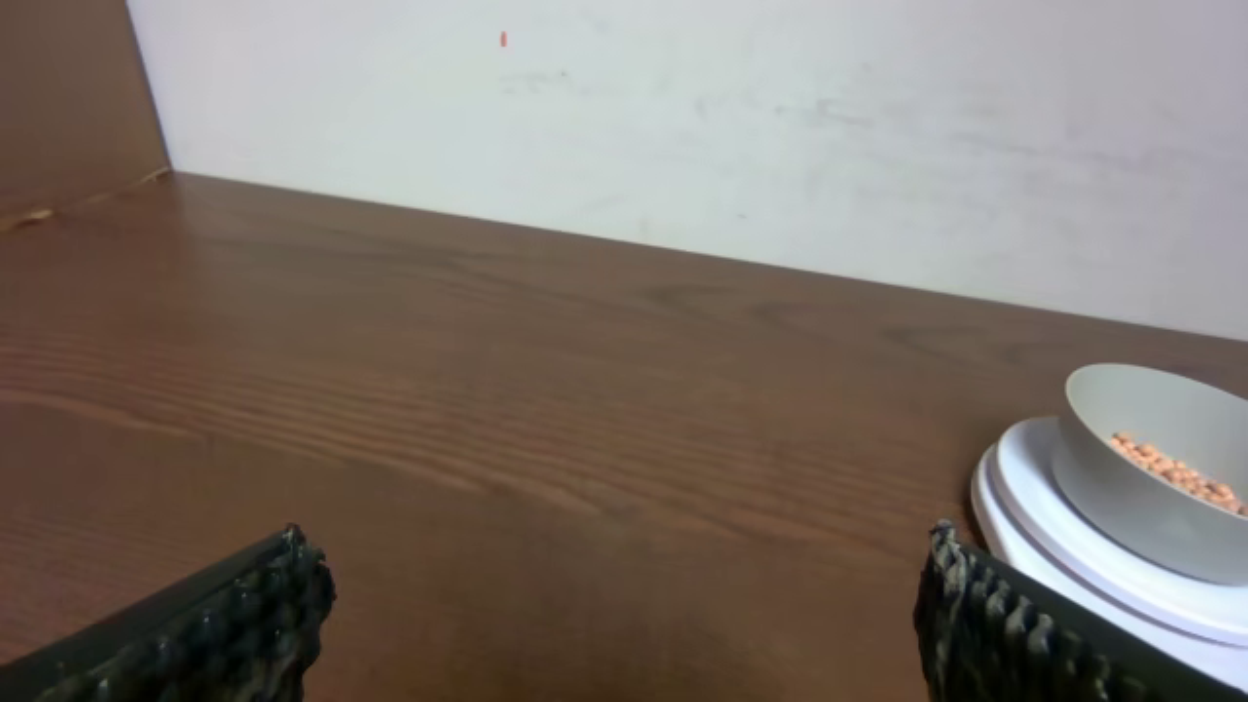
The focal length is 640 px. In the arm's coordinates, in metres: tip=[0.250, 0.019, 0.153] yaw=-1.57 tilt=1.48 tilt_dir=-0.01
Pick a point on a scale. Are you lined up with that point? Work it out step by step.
Scale: pixel (1180, 613)
Going straight down, the gripper lands: below the image
Gap right in the image ≈ 0.251 m
Gap up in the image ≈ 0.108 m
Image right, in the arm's axes = (cos(yaw), sin(yaw)) = (cos(-1.57), sin(-1.57)) = (0.001, -1.000)
Image up, in the arm's axes = (-sin(yaw), cos(yaw)) = (1.000, 0.001)
Move = gap right · image right + gap up · image up = 0.251 · (0.001, -1.000) + 0.108 · (1.000, 0.001) = (0.108, -0.251) m
New position = tip + move = (0.250, 0.019) + (0.108, -0.251) = (0.358, -0.232) m
Distance to move = √(0.108² + (-0.251)²) = 0.273 m
Lined up (within 0.02 m)? 0.273 ≥ 0.02, so no
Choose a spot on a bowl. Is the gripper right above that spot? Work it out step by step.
Bowl: pixel (1151, 402)
Going straight down, the gripper lands: below the image
Gap right in the image ≈ 0.291 m
Gap up in the image ≈ 0.211 m
Image right, in the arm's axes = (cos(yaw), sin(yaw)) = (cos(-1.57), sin(-1.57)) = (0.001, -1.000)
Image up, in the arm's axes = (-sin(yaw), cos(yaw)) = (1.000, 0.001)
Move = gap right · image right + gap up · image up = 0.291 · (0.001, -1.000) + 0.211 · (1.000, 0.001) = (0.211, -0.291) m
New position = tip + move = (0.250, 0.019) + (0.211, -0.291) = (0.461, -0.272) m
Distance to move = √(0.211² + (-0.291)²) = 0.359 m
Lined up (within 0.02 m)? 0.359 ≥ 0.02, so no
